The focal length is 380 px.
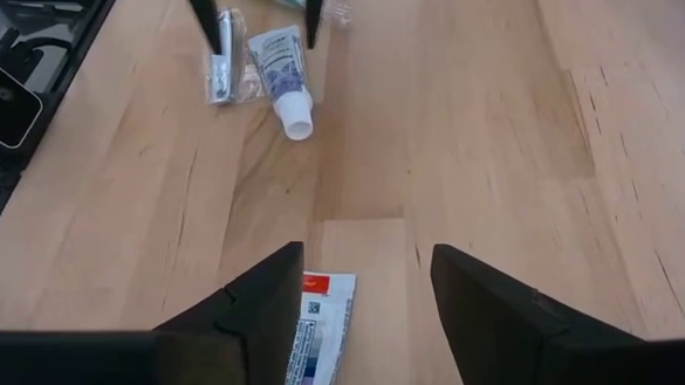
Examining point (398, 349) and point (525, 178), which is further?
point (525, 178)

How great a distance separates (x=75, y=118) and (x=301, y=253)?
0.802 ft

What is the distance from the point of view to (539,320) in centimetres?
6.3

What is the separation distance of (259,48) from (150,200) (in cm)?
12.2

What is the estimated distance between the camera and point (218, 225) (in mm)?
200

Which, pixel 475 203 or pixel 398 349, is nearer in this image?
pixel 398 349

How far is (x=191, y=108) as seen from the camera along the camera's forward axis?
24.7cm

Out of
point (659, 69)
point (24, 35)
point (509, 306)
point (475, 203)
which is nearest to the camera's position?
point (509, 306)

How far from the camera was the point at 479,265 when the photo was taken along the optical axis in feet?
0.29

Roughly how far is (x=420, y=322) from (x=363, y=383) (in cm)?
3.4

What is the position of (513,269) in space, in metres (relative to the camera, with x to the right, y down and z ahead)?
(0.075, 0.034, 0.168)

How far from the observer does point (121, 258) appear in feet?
0.66

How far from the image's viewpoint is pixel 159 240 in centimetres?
20.1

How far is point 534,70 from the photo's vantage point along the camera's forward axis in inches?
8.66

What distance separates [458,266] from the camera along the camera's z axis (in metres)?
0.09

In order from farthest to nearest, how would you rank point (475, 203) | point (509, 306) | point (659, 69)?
point (659, 69) → point (475, 203) → point (509, 306)

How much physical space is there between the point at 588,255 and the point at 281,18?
0.805ft

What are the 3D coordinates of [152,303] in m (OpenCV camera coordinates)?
(-0.093, 0.054, 0.184)

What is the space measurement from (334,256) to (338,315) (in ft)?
0.10

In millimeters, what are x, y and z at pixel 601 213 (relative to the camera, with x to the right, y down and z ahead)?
(119, 10, 174)

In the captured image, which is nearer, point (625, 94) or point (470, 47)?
point (625, 94)

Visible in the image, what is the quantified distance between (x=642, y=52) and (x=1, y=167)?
39.4cm

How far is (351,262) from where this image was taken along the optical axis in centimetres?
18.0
